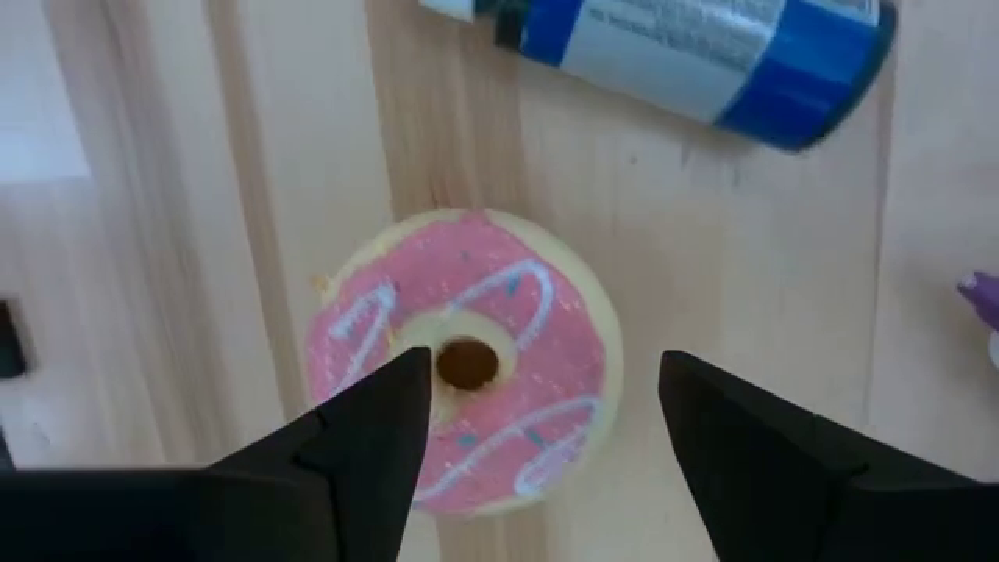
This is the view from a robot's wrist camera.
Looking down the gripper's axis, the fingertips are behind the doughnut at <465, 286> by 0.016 meters.
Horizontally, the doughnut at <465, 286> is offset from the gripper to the left.
